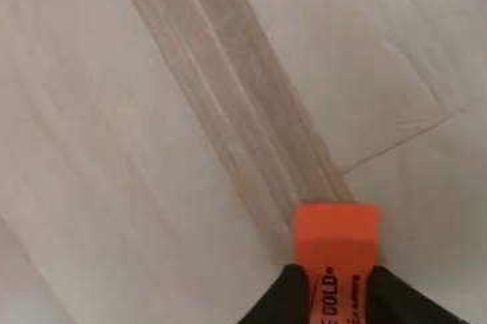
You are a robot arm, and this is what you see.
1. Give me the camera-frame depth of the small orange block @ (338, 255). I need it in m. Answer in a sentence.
The small orange block lies at roughly 0.094 metres from the camera.
